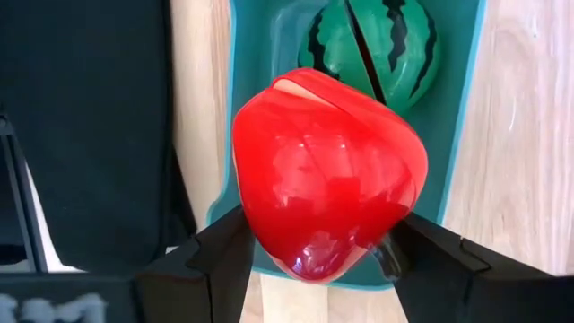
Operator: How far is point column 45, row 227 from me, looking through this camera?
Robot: 23.2 centimeters
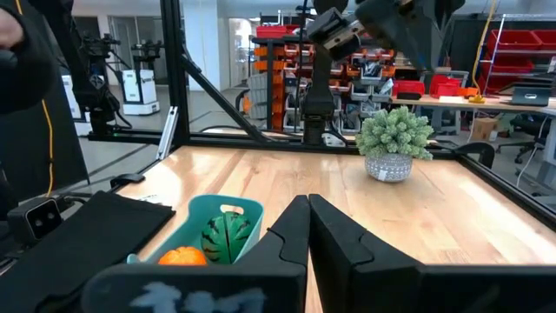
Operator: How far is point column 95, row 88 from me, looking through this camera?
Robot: 70.7 centimeters
